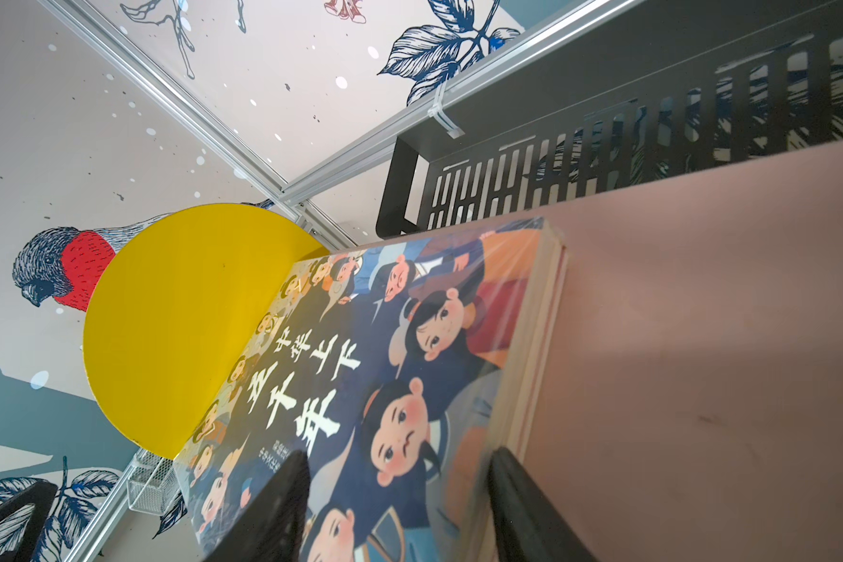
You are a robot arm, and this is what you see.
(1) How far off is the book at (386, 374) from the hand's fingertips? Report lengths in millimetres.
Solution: 43mm
